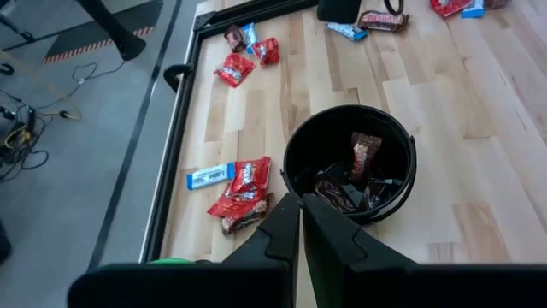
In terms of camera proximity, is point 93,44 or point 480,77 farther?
point 93,44

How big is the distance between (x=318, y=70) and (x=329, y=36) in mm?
99

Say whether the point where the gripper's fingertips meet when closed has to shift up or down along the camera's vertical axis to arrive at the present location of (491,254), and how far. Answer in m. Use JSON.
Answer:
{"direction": "down", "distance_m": 0.098}

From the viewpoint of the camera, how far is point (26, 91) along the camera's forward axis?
9.250ft

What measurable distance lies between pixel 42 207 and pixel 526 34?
2.565 meters

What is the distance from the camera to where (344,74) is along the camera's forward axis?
532mm

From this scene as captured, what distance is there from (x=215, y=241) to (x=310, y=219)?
39.0cm

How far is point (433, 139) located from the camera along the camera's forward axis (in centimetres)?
41.5

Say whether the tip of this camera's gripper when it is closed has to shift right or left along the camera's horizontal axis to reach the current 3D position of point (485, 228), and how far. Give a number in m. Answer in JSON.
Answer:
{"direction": "right", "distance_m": 0.251}

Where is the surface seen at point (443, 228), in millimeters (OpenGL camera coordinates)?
(216, -93, -355)

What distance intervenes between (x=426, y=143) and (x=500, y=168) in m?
0.095

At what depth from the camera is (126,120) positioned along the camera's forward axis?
6.868 feet

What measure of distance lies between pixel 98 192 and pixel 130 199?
0.996 ft

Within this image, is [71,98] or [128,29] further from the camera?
[128,29]

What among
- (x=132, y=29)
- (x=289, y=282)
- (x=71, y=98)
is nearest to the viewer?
(x=289, y=282)

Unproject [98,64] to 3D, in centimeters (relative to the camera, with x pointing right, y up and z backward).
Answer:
(-172.0, 89.3, -266.1)

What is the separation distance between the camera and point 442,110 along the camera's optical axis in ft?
1.423

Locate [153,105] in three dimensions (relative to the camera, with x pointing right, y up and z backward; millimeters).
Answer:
(-920, 382, -2070)

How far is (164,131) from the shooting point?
189.0 cm

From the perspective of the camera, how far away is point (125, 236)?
5.129 feet

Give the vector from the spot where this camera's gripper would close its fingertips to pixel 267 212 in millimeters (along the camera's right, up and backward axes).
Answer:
(-23, -68, -322)

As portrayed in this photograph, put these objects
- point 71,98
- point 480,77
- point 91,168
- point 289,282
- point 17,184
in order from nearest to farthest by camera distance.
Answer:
point 289,282 < point 480,77 < point 91,168 < point 17,184 < point 71,98

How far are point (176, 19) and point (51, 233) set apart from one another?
2052 millimetres

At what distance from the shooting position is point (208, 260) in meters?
0.432

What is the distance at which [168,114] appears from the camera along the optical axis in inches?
77.19

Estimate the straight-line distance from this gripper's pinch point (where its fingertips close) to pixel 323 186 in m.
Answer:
0.297

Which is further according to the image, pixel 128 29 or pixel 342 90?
pixel 128 29
